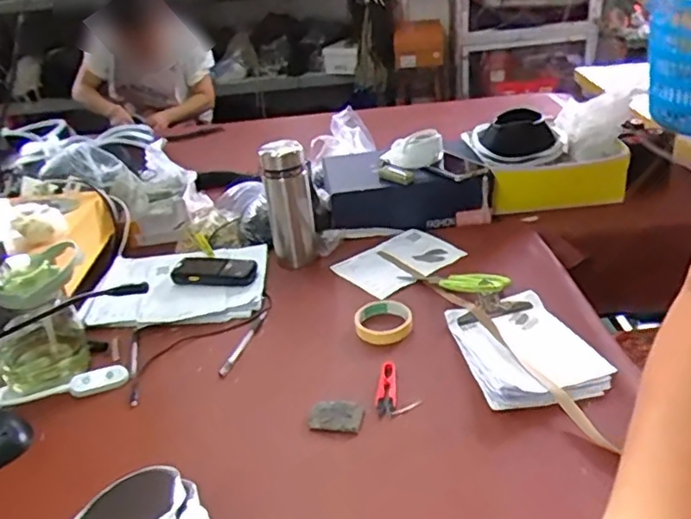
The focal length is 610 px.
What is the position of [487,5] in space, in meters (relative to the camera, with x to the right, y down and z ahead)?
(0.541, -0.964, 2.318)

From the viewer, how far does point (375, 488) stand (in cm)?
69.0

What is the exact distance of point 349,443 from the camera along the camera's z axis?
29.16 inches

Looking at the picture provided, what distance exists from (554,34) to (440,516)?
2223mm

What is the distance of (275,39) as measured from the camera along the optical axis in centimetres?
239.2

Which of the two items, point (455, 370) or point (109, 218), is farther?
point (109, 218)

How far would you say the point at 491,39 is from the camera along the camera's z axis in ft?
8.012

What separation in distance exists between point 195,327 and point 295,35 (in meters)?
1.765

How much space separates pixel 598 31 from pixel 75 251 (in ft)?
7.435

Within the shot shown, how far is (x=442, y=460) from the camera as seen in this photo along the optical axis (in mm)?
714

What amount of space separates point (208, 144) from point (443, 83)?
43.18 inches

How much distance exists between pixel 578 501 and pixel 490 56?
2.317 metres

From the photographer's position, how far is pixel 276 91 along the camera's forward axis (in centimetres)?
265.5

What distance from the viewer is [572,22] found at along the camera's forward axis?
239.8 cm

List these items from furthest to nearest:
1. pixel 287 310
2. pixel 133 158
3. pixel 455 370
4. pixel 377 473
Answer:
pixel 133 158 > pixel 287 310 > pixel 455 370 > pixel 377 473

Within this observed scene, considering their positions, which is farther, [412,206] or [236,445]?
[412,206]

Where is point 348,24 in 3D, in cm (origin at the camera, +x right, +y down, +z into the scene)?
(1.2, -94.0, 244.1)

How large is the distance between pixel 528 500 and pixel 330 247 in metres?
0.582

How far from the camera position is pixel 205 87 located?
212.7 cm

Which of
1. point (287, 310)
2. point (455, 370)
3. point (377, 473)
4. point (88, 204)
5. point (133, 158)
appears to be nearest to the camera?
point (377, 473)

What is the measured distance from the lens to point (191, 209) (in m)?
1.242

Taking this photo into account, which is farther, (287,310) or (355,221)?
(355,221)

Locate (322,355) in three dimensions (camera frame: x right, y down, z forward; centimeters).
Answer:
(-3.3, 14.0, 88.4)
